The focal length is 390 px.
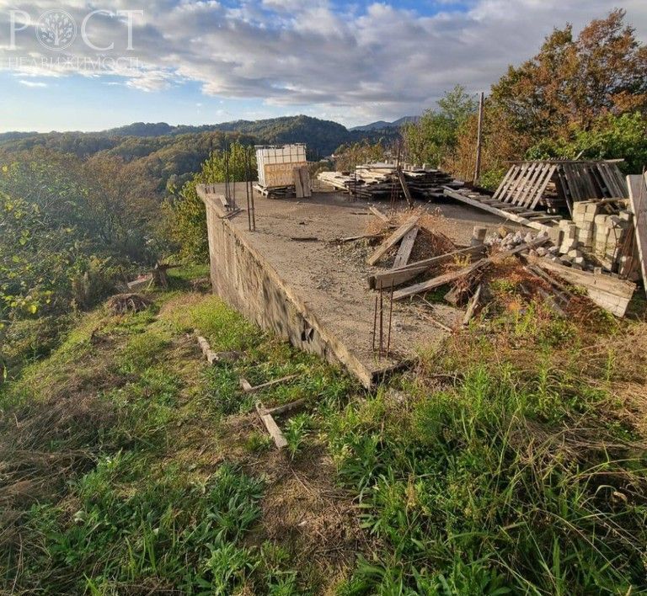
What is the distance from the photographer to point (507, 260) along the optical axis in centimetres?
520

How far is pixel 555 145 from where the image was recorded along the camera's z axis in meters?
14.3

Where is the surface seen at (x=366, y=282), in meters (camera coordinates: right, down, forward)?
(0.59, -0.21, 5.41)

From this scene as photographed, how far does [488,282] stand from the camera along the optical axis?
4855 millimetres

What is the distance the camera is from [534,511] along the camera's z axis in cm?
226

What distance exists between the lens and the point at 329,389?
398cm

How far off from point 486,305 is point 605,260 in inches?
75.9

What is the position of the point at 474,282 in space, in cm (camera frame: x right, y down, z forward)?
(186, -19, 486)

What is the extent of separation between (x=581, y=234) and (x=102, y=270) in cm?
2093

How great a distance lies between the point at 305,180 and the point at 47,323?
10.9 metres

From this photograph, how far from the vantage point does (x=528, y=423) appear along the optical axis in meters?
2.61

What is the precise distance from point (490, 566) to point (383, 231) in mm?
5472

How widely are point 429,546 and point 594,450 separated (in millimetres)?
1216

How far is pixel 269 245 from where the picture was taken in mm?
6992

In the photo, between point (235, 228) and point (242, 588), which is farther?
point (235, 228)

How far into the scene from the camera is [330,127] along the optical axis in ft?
245

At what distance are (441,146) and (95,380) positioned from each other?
27200 mm

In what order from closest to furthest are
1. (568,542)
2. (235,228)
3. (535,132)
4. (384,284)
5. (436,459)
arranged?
1. (568,542)
2. (436,459)
3. (384,284)
4. (235,228)
5. (535,132)

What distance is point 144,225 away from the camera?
31.3 metres

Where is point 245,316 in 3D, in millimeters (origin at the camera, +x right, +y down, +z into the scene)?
(-1727, 401, 8750)

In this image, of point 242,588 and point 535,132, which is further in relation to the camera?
point 535,132

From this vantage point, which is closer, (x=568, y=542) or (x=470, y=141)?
(x=568, y=542)

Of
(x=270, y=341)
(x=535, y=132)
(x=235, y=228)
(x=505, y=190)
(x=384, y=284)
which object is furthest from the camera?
(x=535, y=132)
